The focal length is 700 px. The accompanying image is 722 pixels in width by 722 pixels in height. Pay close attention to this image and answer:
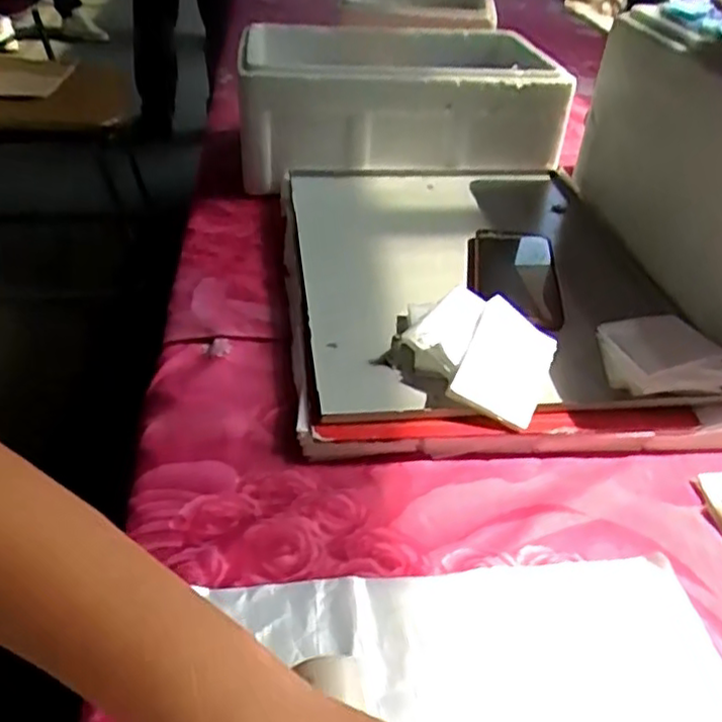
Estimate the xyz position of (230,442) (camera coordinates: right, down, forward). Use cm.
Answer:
(-9.9, 6.2, 53.4)

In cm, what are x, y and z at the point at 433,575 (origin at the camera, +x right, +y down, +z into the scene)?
(4.6, 13.6, 44.5)

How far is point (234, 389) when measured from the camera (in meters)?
0.584

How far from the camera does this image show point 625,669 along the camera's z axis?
0.402 metres

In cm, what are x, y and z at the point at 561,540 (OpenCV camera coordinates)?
(13.5, 12.0, 47.2)

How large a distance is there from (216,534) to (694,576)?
31.0 centimetres

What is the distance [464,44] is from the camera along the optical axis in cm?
86.9

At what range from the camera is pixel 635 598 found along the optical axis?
43.4 centimetres

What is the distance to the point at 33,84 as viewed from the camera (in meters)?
1.458

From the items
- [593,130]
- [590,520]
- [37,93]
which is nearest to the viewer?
[590,520]

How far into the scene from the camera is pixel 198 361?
2.021ft

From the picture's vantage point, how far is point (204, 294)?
711 mm

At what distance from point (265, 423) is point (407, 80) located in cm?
41.0

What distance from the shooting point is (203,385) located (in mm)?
585

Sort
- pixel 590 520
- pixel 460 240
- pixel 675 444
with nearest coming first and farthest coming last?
1. pixel 590 520
2. pixel 675 444
3. pixel 460 240

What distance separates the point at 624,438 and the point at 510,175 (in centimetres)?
41.5

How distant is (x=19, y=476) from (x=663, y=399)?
17.57 inches

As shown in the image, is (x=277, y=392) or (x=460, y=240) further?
(x=460, y=240)

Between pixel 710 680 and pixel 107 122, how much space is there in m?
1.577

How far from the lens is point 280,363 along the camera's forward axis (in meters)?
0.608

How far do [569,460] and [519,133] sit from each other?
464mm

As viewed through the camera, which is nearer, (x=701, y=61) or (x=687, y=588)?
(x=687, y=588)
